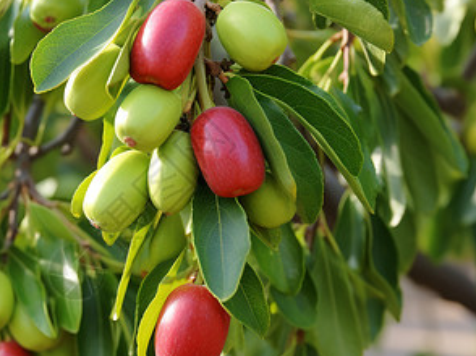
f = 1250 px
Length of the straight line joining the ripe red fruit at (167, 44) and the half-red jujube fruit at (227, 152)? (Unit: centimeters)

3.9 centimeters

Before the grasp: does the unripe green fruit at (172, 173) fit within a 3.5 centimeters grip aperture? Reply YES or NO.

YES

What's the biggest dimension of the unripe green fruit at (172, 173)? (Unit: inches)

1.0 inches

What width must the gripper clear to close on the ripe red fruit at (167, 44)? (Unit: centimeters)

2.0 centimeters

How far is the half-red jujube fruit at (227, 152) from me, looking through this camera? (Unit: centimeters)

38.7 centimeters

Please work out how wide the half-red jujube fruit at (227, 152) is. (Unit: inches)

0.8 inches

